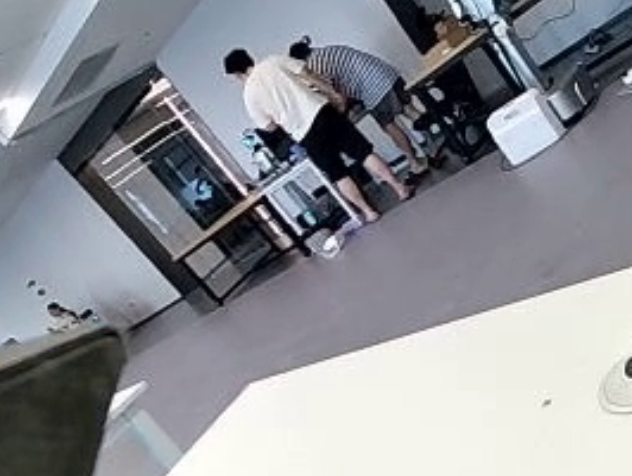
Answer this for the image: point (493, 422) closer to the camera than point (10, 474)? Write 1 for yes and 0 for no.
0
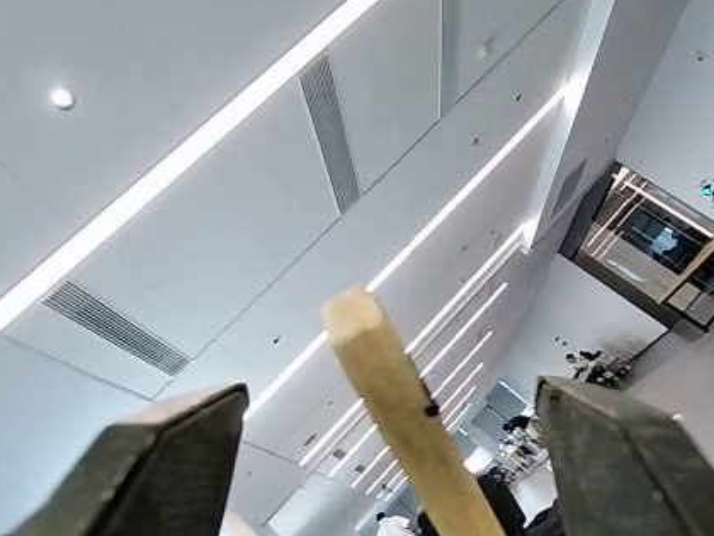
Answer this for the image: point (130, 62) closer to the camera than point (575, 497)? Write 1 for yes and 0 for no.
0
